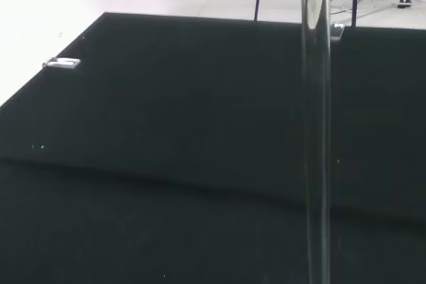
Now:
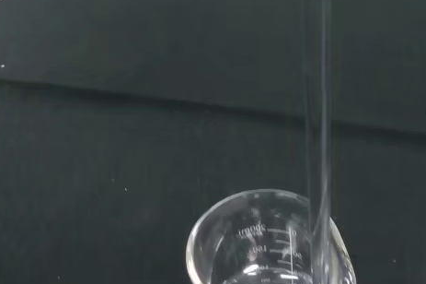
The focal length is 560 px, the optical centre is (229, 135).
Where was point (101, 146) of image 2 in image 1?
[139, 230]
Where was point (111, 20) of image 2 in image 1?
[143, 102]
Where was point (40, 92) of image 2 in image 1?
[79, 175]
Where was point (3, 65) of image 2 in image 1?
[42, 147]
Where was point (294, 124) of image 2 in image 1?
[322, 210]
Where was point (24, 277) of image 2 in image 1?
out of view
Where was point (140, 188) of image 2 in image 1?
[177, 275]
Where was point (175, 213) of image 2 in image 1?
out of view
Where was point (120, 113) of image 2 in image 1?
[156, 197]
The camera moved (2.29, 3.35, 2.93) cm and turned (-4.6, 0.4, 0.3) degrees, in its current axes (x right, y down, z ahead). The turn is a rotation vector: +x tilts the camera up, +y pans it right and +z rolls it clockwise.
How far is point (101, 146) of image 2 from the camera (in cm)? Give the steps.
In image 1: (139, 230)
Lens distortion: small
With the camera's turn undone = (139, 230) rotated by (4.6, -0.4, -0.3) degrees = (136, 185)
Disparity in y = 185 − 146 = 39 px
Pixels from centre = 185 − 135 = 50 px
Depth = (focal length × move down − pixels from centre × move ahead) ÷ disparity = (560 × 3.35 − 50 × 2.93) ÷ 39 = (1876 − 146.5) ÷ 39 = 1729.5 ÷ 39 = 44.3 cm
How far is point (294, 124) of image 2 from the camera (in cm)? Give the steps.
In image 1: (322, 210)
Lens distortion: small
With the camera's turn undone = (322, 210) rotated by (4.6, -0.4, -0.3) degrees = (318, 164)
Disparity in y = 164 − 124 = 40 px
Pixels from centre = 164 − 135 = 29 px
Depth = (focal length × move down − pixels from centre × move ahead) ÷ disparity = (560 × 3.35 − 29 × 2.93) ÷ 40 = (1876 − 84.97) ÷ 40 = 1791.03 ÷ 40 = 44.8 cm
